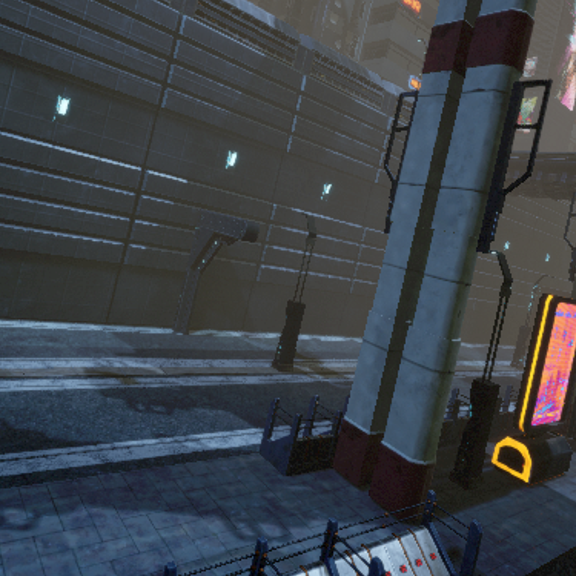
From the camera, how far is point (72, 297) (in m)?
18.0

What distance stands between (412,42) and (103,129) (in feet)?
98.5

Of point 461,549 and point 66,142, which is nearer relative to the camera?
point 461,549

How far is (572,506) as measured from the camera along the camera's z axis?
12537 mm

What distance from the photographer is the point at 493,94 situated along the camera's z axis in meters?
8.98

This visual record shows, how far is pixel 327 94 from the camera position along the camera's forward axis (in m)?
22.0

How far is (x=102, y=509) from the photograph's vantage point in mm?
8634

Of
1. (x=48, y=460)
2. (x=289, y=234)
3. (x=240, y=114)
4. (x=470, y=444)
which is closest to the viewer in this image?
(x=48, y=460)

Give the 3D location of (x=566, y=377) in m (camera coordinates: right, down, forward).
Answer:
(8.17, 2.52, 14.50)

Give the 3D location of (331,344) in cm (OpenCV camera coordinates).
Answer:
(212, 256, 2407)

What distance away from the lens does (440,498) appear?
37.6 ft

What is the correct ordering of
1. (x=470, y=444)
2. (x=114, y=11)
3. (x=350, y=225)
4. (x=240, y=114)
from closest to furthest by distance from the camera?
(x=470, y=444) → (x=114, y=11) → (x=240, y=114) → (x=350, y=225)

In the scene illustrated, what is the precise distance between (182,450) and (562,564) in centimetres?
794

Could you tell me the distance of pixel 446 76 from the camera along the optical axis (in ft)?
32.4

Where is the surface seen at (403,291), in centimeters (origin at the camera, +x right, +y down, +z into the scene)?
(249, 1, 1051)

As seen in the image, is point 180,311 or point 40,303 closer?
point 40,303

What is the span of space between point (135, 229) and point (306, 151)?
8521 millimetres

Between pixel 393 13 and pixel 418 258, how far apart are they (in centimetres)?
3388

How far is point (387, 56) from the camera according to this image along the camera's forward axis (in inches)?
1442

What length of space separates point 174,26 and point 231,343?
12318 millimetres

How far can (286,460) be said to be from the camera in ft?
35.8

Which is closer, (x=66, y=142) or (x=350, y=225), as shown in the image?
(x=66, y=142)

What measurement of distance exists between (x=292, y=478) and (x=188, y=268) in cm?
1099
